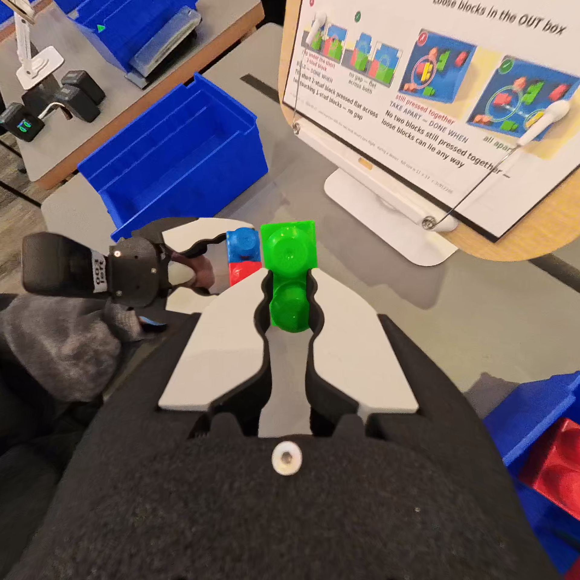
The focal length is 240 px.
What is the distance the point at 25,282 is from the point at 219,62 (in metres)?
0.75

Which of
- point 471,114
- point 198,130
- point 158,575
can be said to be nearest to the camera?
point 158,575

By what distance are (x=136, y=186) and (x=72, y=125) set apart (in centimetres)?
37.7

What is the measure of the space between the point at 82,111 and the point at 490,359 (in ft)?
3.21

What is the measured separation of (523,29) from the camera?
0.471 feet

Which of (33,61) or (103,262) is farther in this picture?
(33,61)

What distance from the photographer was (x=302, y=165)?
444mm

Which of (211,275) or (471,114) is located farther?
(211,275)

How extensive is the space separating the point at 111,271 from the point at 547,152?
1.192 ft

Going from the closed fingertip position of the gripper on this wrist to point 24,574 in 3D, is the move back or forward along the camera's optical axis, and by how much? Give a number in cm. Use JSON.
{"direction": "back", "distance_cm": 10.5}

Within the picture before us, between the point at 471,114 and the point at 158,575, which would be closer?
the point at 158,575

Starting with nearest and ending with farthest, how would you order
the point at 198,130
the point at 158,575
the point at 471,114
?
the point at 158,575
the point at 471,114
the point at 198,130

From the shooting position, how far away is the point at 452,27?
166 mm

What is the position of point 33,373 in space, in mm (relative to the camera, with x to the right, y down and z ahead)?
(-357, 116, 338)

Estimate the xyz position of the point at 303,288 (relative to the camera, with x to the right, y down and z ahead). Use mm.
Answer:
(7, -1, 133)

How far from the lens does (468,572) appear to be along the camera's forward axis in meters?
0.04

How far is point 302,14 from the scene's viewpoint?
247 mm

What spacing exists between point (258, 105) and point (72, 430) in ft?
2.40

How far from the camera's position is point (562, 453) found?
192 mm

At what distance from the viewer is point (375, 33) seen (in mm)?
203

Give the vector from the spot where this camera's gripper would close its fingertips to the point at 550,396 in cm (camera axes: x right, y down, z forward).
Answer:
(20.5, 9.3, 4.7)

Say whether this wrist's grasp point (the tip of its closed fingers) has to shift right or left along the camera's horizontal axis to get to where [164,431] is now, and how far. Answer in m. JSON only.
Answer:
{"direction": "left", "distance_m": 0.029}

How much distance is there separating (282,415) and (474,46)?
37.8 cm

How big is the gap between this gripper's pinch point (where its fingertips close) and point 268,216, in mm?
306

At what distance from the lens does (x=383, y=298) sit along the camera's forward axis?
328 millimetres

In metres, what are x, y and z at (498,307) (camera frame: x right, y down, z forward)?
(0.250, 0.020, 0.291)

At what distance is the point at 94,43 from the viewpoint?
674mm
